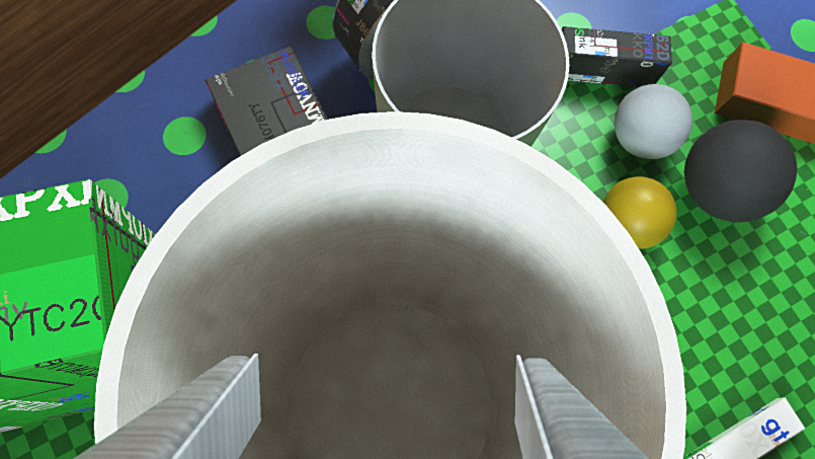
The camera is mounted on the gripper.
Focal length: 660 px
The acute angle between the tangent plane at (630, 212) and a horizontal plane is 37 deg.
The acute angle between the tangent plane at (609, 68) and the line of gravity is 0 deg.
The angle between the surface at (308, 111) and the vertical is 90 deg.
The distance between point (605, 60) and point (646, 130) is 52 millimetres.
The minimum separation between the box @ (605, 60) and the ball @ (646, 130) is 13 millimetres.
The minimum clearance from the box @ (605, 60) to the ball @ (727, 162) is 45 millimetres.
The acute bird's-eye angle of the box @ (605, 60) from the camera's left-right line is 4 deg.
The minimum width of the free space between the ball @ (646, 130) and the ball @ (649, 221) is 15 millimetres.
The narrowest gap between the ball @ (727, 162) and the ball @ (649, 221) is 13 millimetres.
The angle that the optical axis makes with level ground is 73 deg.
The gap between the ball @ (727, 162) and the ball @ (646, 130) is 4 millimetres.
